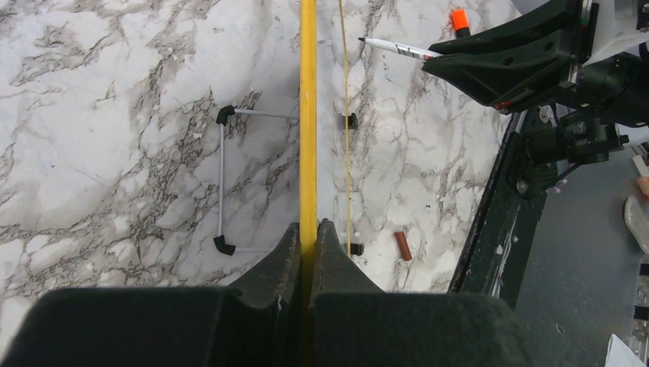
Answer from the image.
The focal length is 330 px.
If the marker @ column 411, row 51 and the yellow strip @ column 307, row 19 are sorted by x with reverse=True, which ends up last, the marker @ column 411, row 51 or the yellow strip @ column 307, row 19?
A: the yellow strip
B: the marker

A

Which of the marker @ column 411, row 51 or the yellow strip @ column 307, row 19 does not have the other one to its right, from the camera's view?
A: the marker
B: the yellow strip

A

